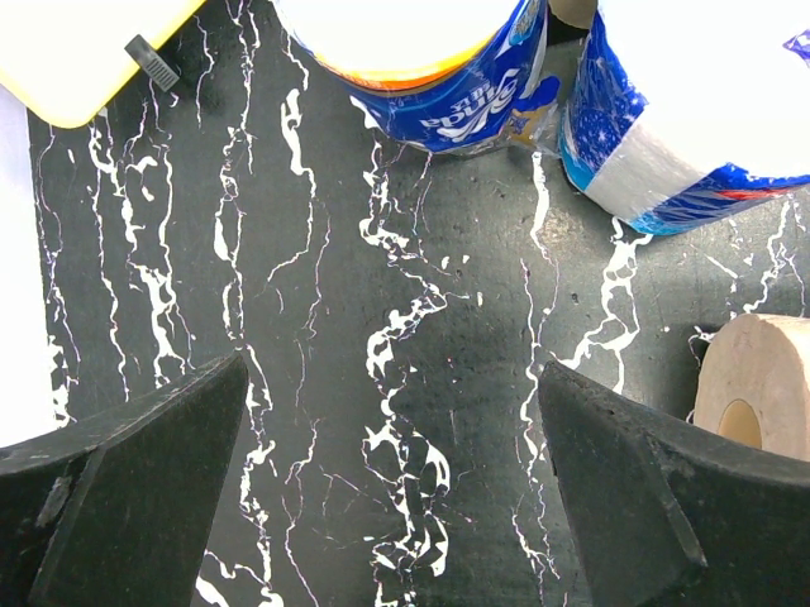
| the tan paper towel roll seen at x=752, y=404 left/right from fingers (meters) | 0.146 right |
